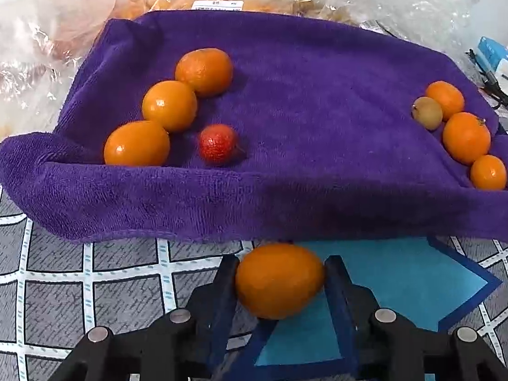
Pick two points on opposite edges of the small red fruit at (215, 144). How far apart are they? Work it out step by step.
Actual size ~ 2.0 cm
Edges: (199, 144), (237, 144)
Size in pixels = 237 - 199 = 38 px
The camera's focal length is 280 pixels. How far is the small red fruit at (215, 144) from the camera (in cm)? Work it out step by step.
Distance = focal length * actual size / size in pixels = 280 * 2.0 / 38 = 14.7 cm
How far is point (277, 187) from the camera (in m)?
0.112
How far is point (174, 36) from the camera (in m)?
0.218
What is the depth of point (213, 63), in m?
0.170
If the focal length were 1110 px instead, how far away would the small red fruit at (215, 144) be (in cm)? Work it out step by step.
Distance = focal length * actual size / size in pixels = 1110 * 2.0 / 38 = 58.4 cm
